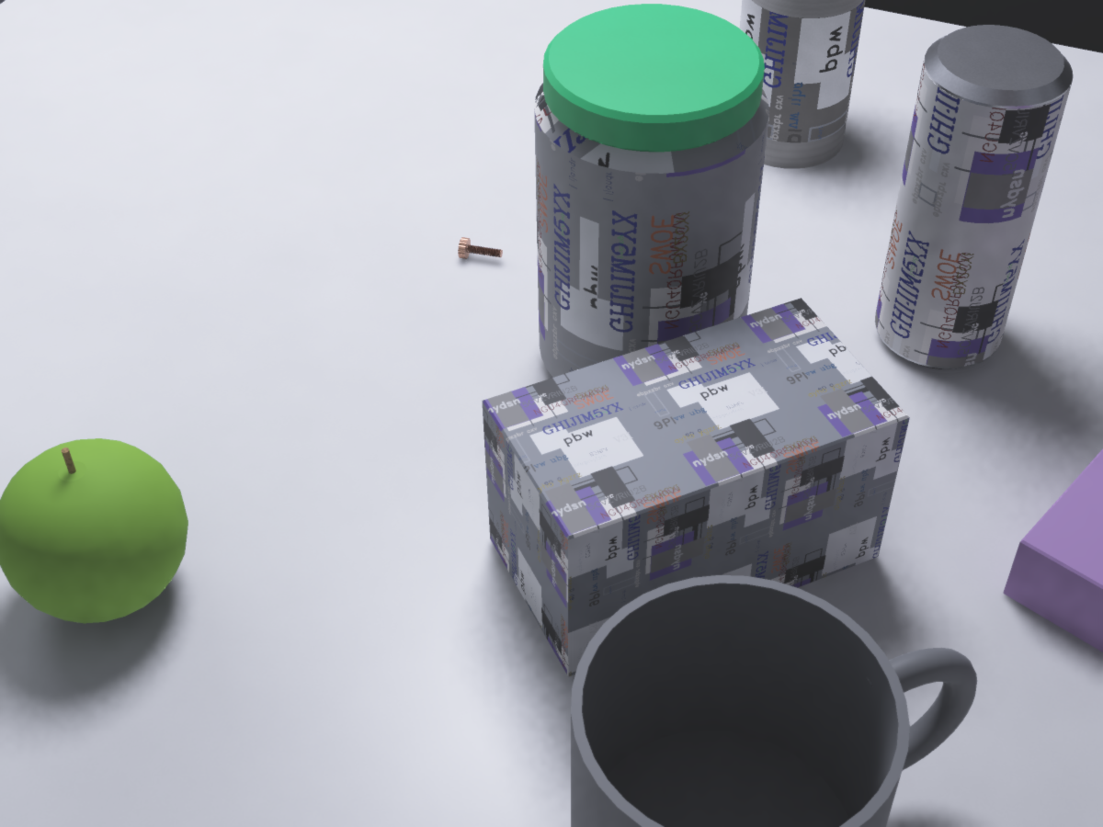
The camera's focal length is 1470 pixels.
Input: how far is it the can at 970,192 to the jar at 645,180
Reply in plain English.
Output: Looks like 5.1 inches.
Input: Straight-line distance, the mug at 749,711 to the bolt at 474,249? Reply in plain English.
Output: My estimate is 10.7 inches.
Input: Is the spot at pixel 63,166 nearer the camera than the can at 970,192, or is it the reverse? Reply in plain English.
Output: The can at 970,192, by the look of it.
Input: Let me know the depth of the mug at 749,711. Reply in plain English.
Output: The depth is 18.6 inches.
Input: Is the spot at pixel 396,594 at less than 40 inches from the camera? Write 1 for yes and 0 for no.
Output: 1
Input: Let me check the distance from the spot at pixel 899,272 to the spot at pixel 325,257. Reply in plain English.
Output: It's about 10.0 inches.
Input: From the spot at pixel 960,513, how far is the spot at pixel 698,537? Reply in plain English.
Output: Looks like 5.1 inches.
